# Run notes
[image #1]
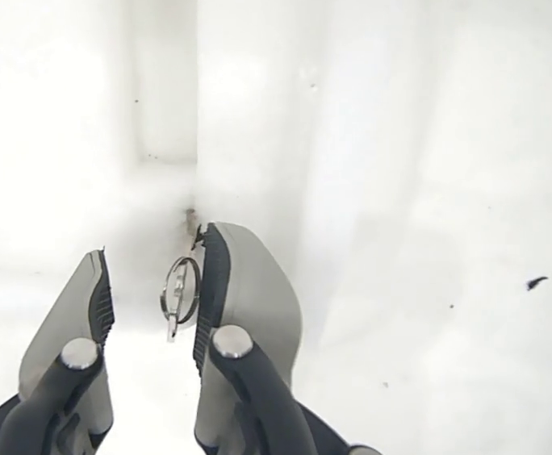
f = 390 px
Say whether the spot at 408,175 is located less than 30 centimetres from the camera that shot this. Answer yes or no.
Yes
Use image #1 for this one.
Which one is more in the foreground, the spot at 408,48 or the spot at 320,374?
spot at 408,48
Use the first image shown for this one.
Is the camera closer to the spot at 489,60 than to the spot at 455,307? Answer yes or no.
Yes
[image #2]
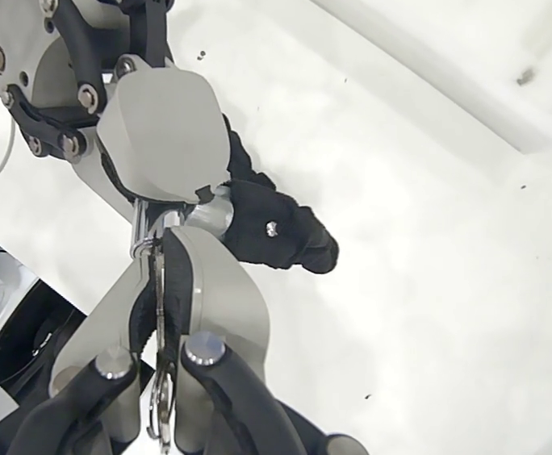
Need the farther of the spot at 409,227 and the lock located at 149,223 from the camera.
spot at 409,227
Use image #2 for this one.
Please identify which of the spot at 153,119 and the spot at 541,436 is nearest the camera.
spot at 153,119
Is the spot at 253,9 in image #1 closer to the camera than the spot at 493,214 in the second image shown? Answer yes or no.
Yes
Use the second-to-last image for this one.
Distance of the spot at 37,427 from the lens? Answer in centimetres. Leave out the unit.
5.5
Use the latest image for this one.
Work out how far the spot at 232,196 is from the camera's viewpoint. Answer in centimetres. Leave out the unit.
15.7
